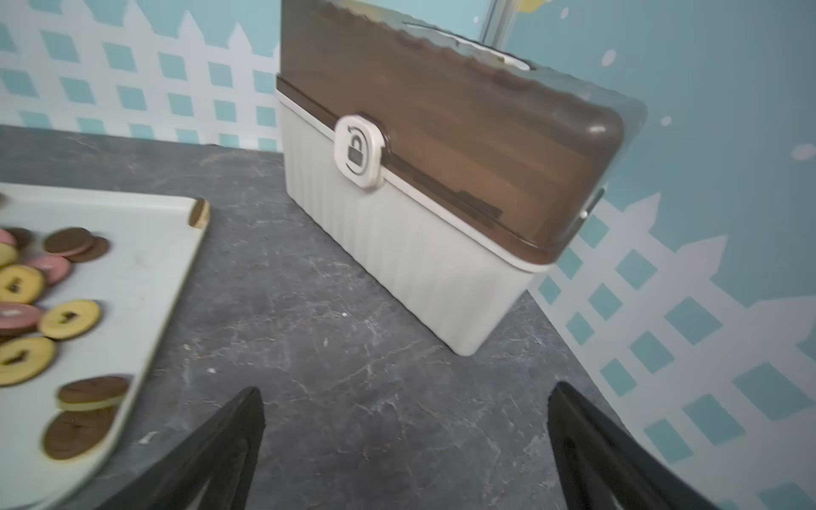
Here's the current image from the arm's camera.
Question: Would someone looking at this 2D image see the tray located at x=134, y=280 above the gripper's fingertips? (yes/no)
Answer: Yes

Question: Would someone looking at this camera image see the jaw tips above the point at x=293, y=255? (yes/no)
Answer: No

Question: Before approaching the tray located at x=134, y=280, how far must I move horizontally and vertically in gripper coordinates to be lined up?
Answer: 23.9 centimeters left, then 5.1 centimeters down

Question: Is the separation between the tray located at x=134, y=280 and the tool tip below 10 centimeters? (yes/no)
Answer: No

